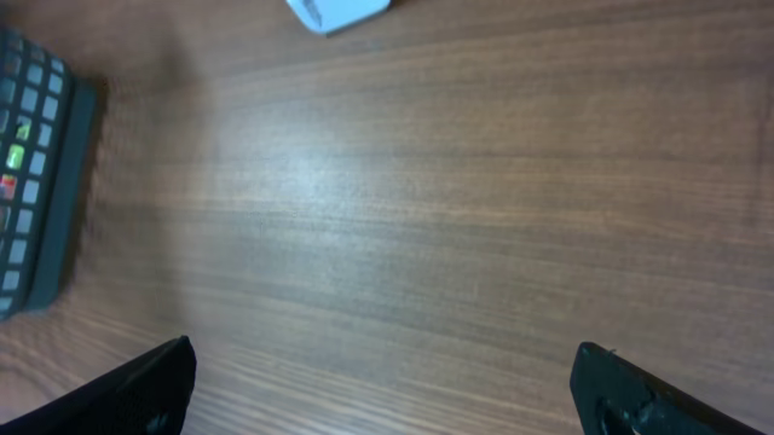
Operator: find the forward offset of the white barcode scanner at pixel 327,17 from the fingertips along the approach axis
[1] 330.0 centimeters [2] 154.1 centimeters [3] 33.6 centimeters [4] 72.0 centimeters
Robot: [3]
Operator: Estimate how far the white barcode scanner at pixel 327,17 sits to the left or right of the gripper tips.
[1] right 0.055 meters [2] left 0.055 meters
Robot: [2]
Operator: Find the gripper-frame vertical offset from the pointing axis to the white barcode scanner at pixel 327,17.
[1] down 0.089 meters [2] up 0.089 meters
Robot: [2]
